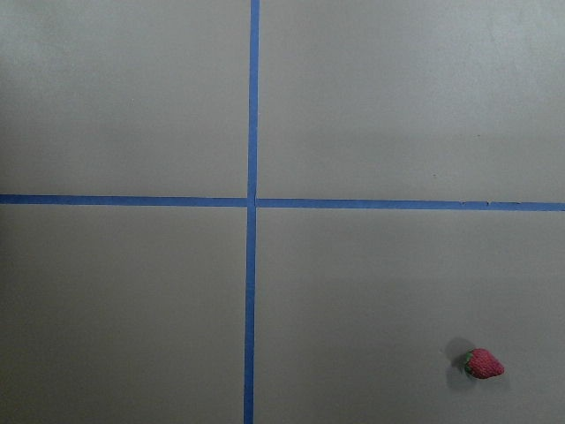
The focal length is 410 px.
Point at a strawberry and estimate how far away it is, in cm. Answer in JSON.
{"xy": [481, 364], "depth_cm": 41.5}
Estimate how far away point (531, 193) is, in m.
0.467
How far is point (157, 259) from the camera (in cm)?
44.0
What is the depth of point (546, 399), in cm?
44.3
